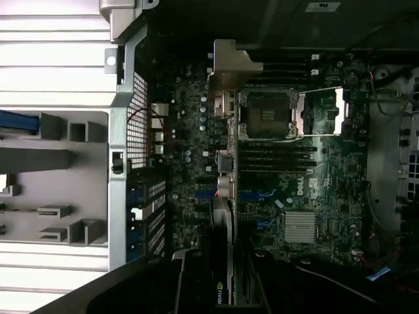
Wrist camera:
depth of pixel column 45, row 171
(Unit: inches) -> 15.9
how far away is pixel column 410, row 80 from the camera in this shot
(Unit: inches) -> 14.5
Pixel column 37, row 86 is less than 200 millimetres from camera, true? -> no
